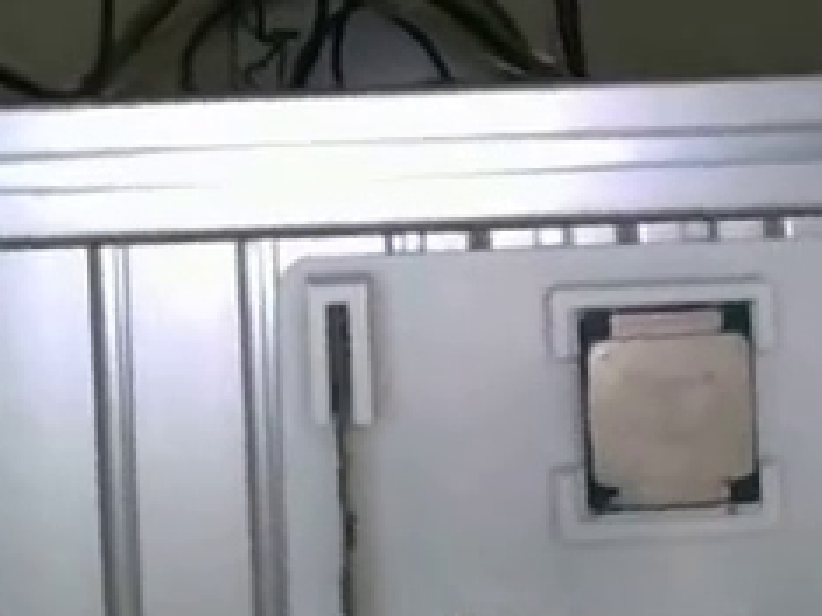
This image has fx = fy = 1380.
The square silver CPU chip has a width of 1.7 inches.
